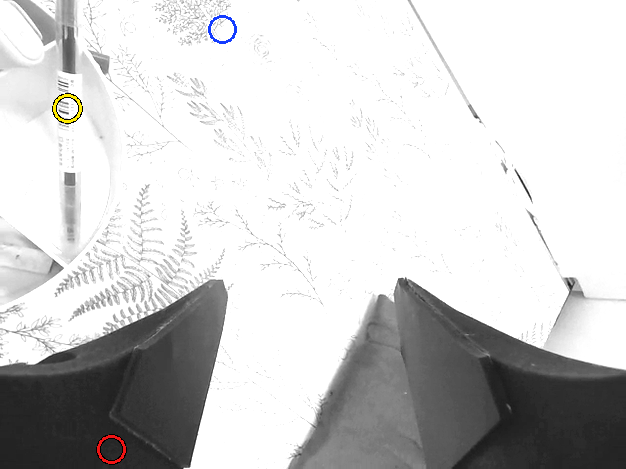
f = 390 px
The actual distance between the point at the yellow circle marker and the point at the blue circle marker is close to 17.2 cm.
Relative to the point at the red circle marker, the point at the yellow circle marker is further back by 10.4 cm.
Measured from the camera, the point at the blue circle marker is 30.1 cm away.
